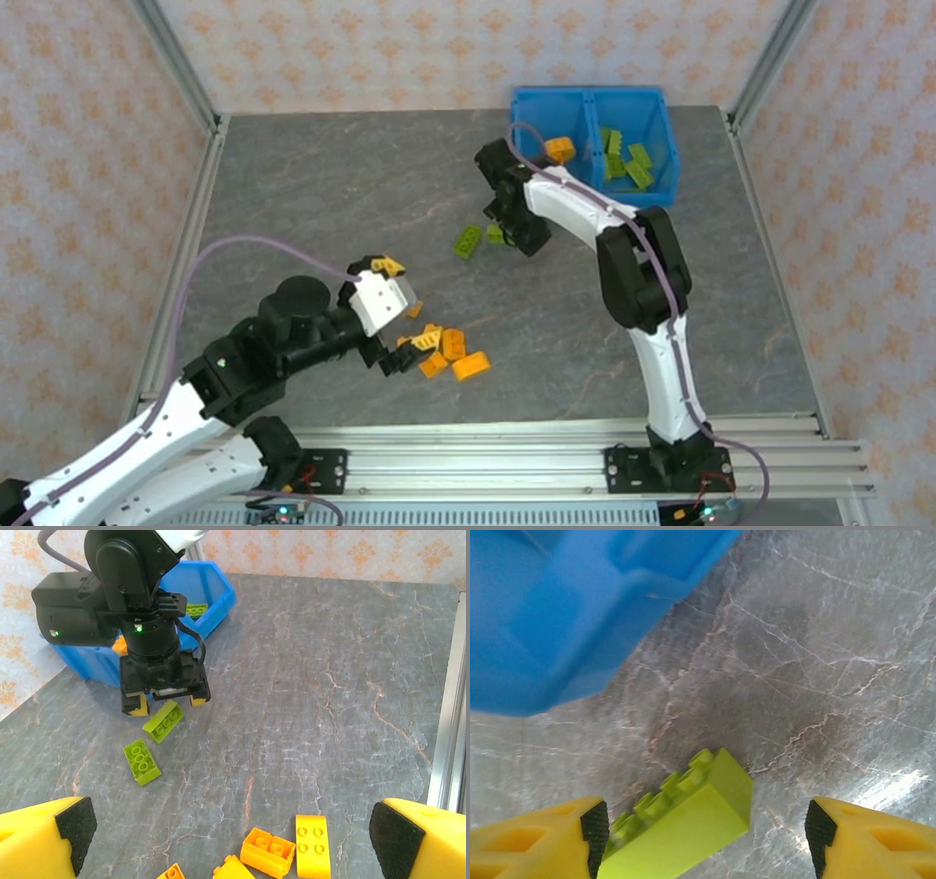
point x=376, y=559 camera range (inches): 25.1
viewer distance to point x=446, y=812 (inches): 3.0
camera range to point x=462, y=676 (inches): 16.4
